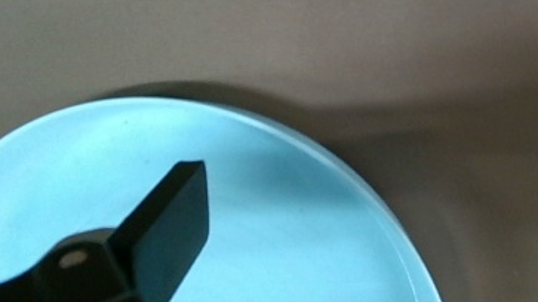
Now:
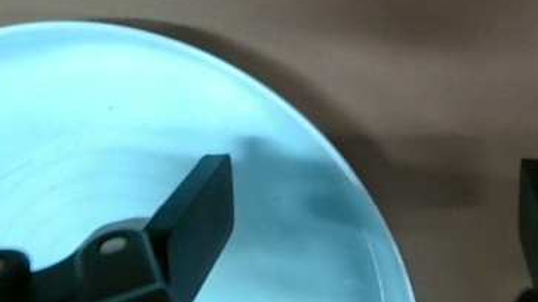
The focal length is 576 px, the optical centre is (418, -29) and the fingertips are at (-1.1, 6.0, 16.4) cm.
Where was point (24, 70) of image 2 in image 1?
[59, 159]
